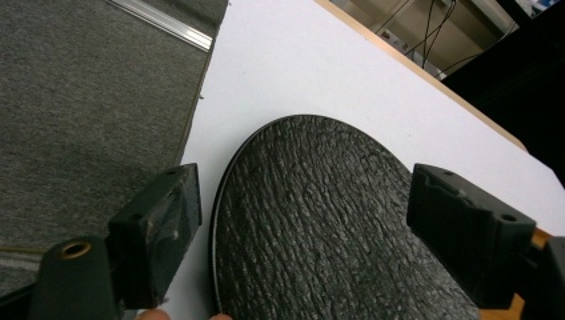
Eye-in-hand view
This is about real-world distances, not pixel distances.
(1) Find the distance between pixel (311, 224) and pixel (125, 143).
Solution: 0.680 m
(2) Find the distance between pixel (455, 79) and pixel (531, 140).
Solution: 0.416 m
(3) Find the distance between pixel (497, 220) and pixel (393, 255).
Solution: 0.152 m
